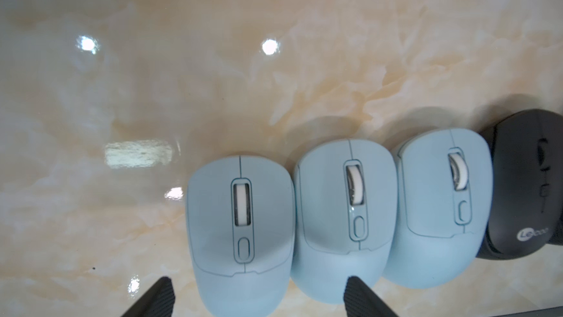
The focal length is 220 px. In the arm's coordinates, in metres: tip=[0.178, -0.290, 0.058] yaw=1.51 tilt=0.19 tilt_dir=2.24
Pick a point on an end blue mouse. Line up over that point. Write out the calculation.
End blue mouse: pixel (240, 236)
Going straight down, the gripper lands at: (256, 263)
Error right in the picture ≈ -0.008 m
Error up in the picture ≈ 0.013 m
Picture right, in the arm's axes = (cos(yaw), sin(yaw)) = (cos(1.51), sin(1.51)) = (0.061, 0.998)
Picture up, in the arm's axes = (-sin(yaw), cos(yaw)) = (-0.998, 0.061)
Move = error right · picture right + error up · picture up = -0.008 · (0.061, 0.998) + 0.013 · (-0.998, 0.061) = (-0.013, -0.007) m
Goal = tip + move = (0.178, -0.290) + (-0.013, -0.007) = (0.165, -0.297) m
Distance to move = √((-0.013)² + (-0.007)²) = 0.015 m
Lined up already (within 0.02 m)? 0.015 < 0.02, so yes
